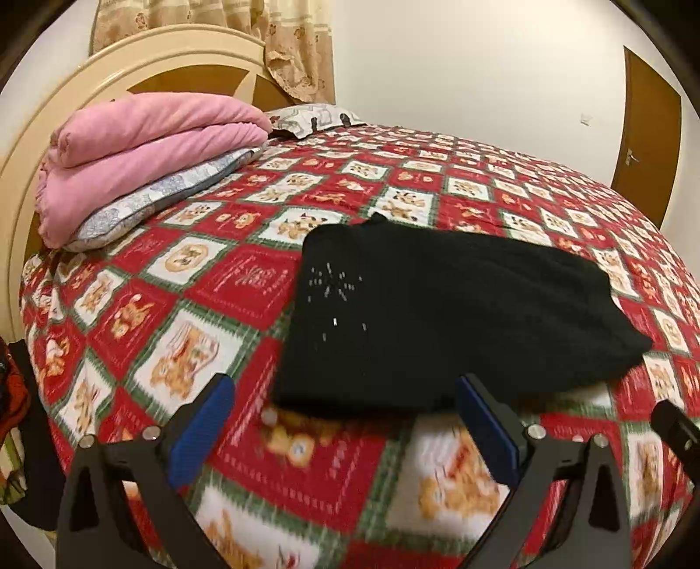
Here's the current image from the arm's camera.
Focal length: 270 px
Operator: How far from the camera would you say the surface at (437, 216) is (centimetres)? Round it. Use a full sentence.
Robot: The surface at (437, 216) appears at a camera distance of 32 cm.
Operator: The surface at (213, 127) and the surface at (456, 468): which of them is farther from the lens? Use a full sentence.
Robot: Of the surface at (213, 127) and the surface at (456, 468), the one farther from the camera is the surface at (213, 127).
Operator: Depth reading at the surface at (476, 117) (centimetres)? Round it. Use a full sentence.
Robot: In camera coordinates, the surface at (476, 117) has a depth of 153 cm.
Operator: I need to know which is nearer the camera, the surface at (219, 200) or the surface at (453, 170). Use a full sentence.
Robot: Between the surface at (219, 200) and the surface at (453, 170), the one closer to the camera is the surface at (219, 200).
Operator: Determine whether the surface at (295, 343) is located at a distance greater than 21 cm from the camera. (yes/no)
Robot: no
